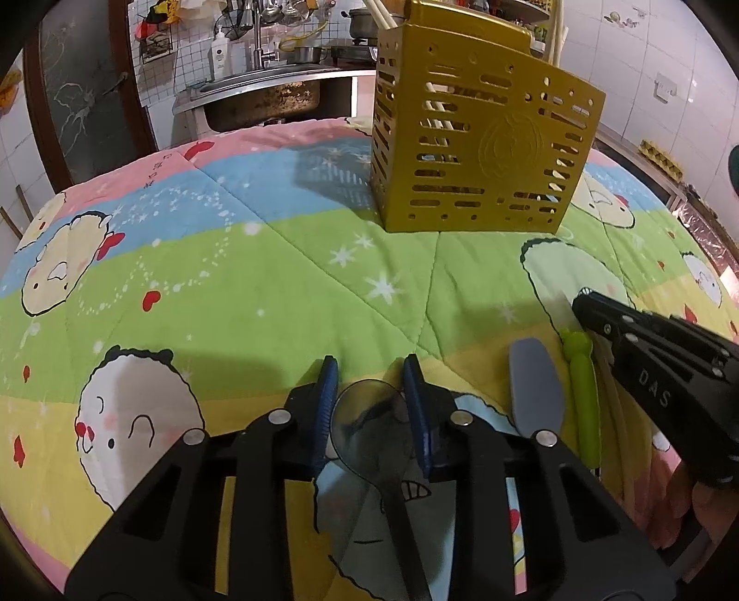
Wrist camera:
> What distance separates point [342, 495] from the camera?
Around 8.8 cm
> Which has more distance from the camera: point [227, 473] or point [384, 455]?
Point [384, 455]
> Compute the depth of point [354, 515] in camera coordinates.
Around 8.3 cm
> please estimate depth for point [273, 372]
Around 11.9 cm
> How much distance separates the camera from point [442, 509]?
Around 8.3 cm
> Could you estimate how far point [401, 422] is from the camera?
Around 10.9 cm
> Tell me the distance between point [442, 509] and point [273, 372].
Around 9.1 cm
